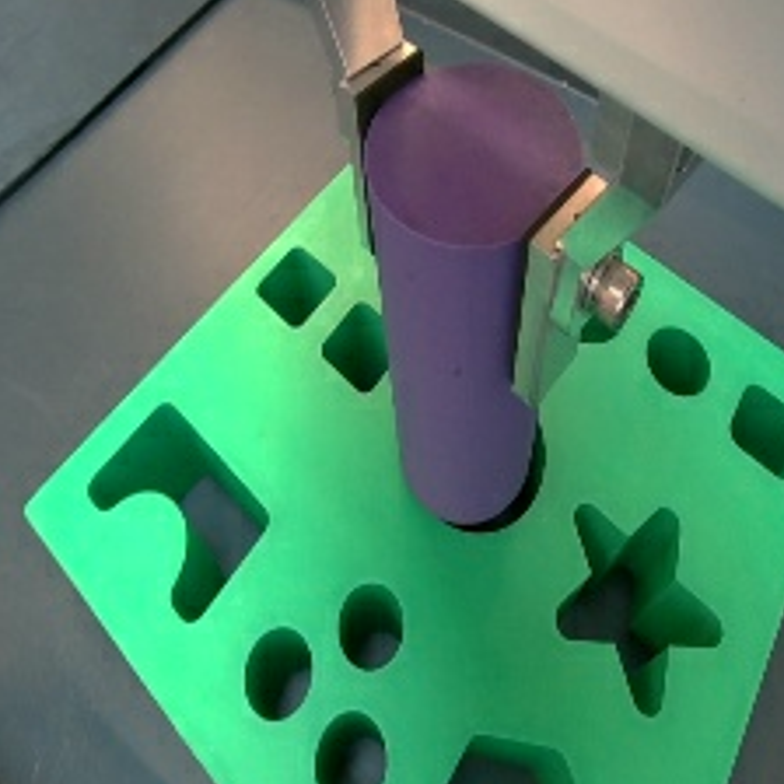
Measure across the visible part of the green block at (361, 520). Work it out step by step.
True span ≈ 25.1 cm
Edges: (97, 434), (769, 654)
Span in the image = √((769 - 97)² + (654 - 434)²) = 707 px
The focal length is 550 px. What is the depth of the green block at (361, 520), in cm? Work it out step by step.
Depth = focal length · true span / span in the image = 550 · 25.1 / 707 = 19.5 cm
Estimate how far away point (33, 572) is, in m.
0.239
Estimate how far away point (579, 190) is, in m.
0.120
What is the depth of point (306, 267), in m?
0.256
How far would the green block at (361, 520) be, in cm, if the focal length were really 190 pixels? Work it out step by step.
Depth = focal length · true span / span in the image = 190 · 25.1 / 707 = 6.7 cm
